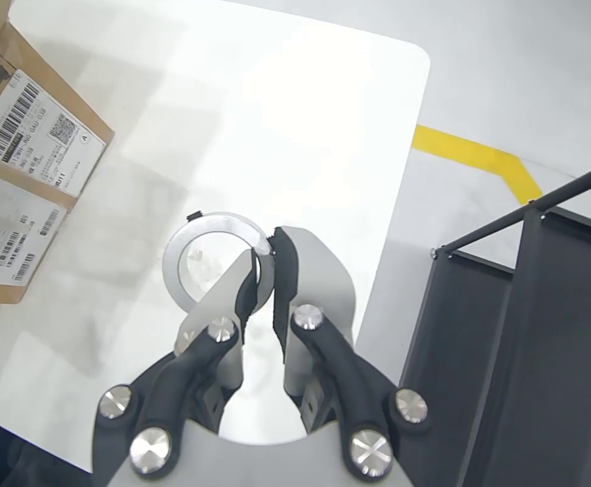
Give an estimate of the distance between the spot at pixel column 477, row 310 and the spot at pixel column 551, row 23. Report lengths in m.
1.291m
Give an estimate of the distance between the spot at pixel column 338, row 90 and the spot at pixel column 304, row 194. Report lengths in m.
0.138m
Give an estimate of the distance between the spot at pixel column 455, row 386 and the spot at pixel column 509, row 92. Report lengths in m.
1.062m
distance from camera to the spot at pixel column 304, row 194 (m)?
0.332m
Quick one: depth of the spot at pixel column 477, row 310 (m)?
0.851m
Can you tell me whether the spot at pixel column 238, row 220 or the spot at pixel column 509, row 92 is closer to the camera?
The spot at pixel column 238, row 220
